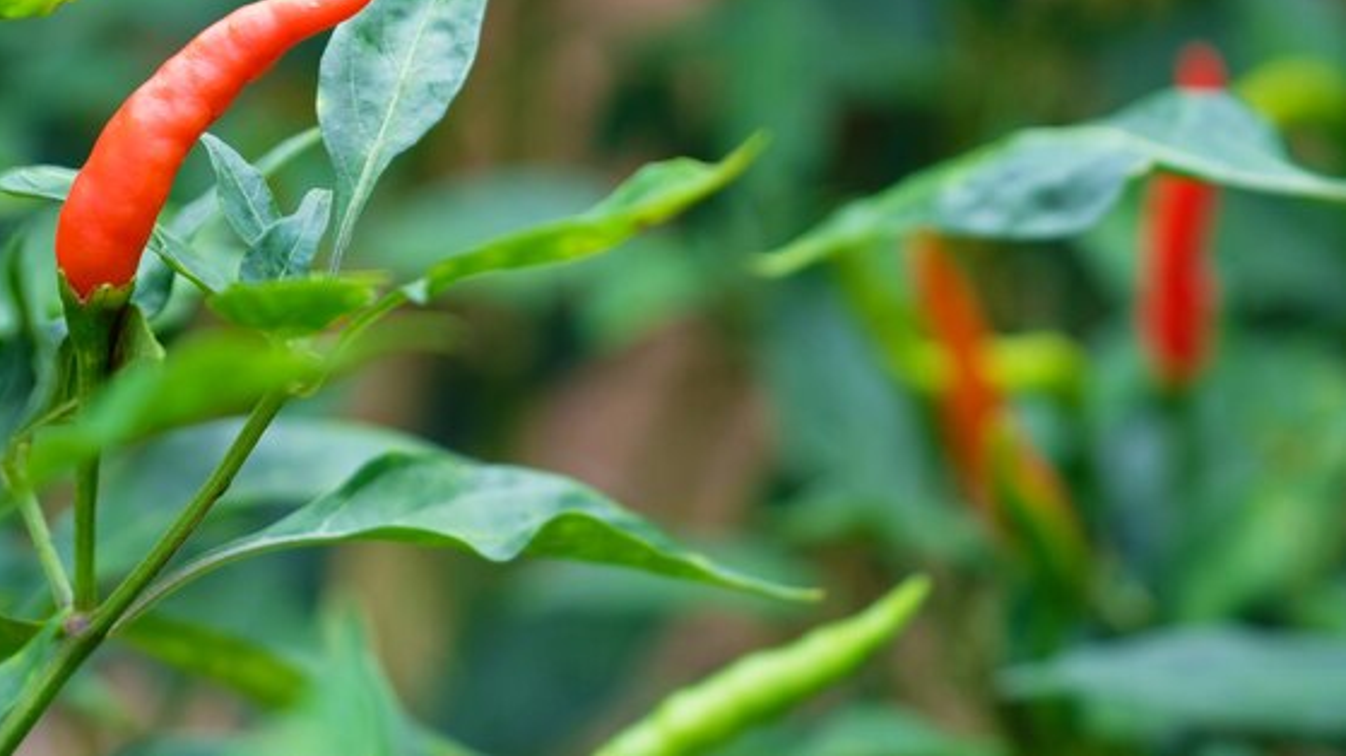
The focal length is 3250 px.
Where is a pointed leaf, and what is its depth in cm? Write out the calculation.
Pixel: (475, 523)
Opposite edges: (167, 576), (807, 595)
Apparent span = sqrt((807 - 167)^2 + (595 - 576)^2) = 640 px
Actual span ≈ 7.7 cm
Depth = focal length * actual span / apparent span = 3250 * 7.7 / 640 = 39.1 cm
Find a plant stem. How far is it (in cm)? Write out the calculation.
Pixel: (39, 533)
Opposite edges: (8, 461), (68, 607)
Apparent span = sqrt((68 - 8)^2 + (607 - 461)^2) = 158 px
Actual span ≈ 1.8 cm
Depth = focal length * actual span / apparent span = 3250 * 1.8 / 158 = 37.0 cm
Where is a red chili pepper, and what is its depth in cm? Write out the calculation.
Pixel: (1181, 251)
Opposite edges: (1171, 384), (1197, 46)
Apparent span = sqrt((1197 - 1171)^2 + (384 - 46)^2) = 339 px
Actual span ≈ 6.1 cm
Depth = focal length * actual span / apparent span = 3250 * 6.1 / 339 = 58.5 cm
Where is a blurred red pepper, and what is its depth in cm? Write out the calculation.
Pixel: (990, 424)
Opposite edges: (916, 239), (1065, 581)
Apparent span = sqrt((1065 - 916)^2 + (581 - 239)^2) = 373 px
Actual span ≈ 6.9 cm
Depth = focal length * actual span / apparent span = 3250 * 6.9 / 373 = 60.1 cm
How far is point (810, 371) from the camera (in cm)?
79.7
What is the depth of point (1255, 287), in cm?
79.0
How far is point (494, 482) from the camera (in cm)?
40.0
